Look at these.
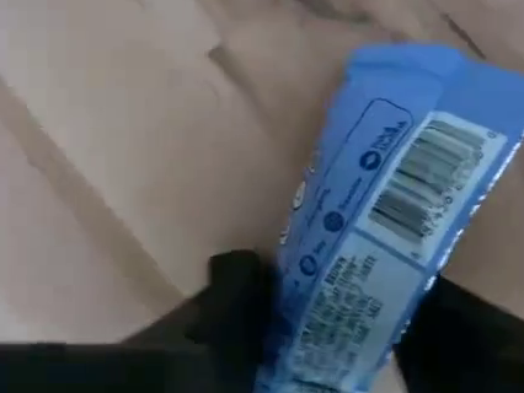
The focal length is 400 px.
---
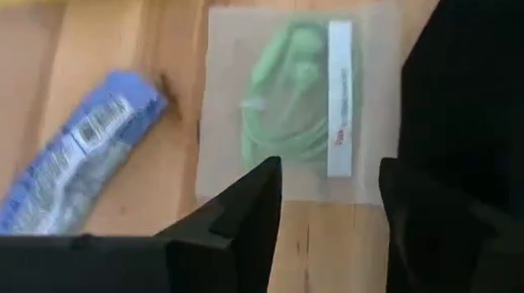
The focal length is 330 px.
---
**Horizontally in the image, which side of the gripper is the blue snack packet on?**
Left.

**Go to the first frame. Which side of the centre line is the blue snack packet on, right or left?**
Right.

